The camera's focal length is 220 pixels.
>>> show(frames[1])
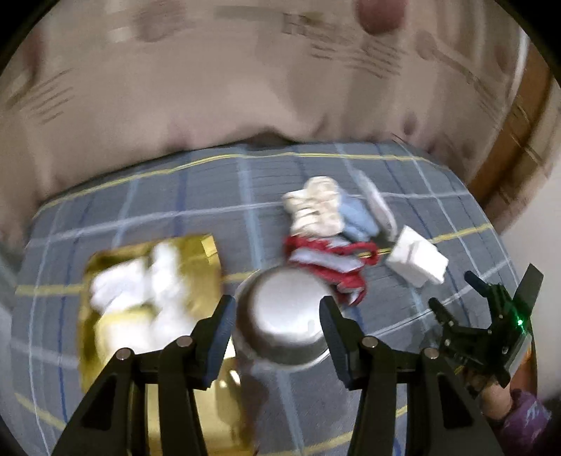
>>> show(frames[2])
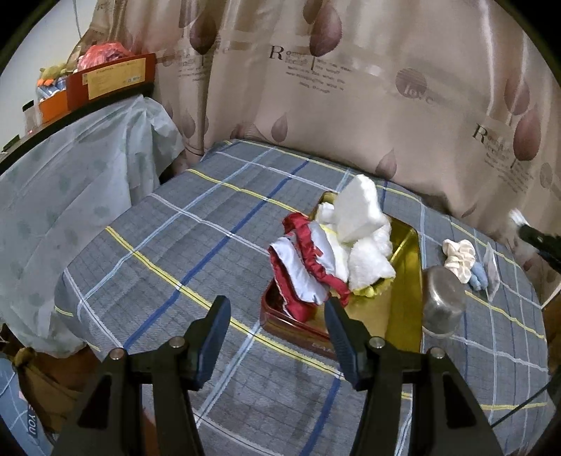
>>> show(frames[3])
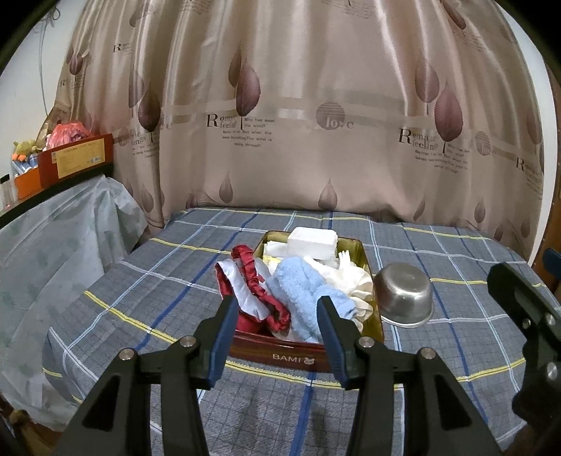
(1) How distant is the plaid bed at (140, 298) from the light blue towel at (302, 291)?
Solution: 10.0 in.
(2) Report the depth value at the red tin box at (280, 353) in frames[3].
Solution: 7.6 in.
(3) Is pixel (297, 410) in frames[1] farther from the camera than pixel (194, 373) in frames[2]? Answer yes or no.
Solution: Yes.
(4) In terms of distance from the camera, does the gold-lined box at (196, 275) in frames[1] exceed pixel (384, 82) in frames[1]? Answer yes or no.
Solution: No.
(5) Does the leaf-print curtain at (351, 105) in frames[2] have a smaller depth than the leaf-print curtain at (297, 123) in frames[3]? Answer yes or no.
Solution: Yes.
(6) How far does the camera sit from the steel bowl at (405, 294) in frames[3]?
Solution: 10.0 in.
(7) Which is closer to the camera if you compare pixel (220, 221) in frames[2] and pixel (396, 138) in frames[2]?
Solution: Pixel (220, 221) in frames[2].
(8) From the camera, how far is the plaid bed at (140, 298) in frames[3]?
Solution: 11.3 in.
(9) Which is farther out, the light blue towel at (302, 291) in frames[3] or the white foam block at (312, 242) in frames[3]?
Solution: The white foam block.
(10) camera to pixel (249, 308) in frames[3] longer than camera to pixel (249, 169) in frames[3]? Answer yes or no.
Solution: No.
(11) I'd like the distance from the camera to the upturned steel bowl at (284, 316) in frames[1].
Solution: 7.6 in.
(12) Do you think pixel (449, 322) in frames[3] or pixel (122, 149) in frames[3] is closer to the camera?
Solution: Pixel (449, 322) in frames[3].
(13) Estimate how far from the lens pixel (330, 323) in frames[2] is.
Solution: 4.0 in.
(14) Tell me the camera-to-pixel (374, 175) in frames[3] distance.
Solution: 20.2 in.
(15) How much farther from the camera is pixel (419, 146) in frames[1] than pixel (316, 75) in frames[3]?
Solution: 2.9 in.
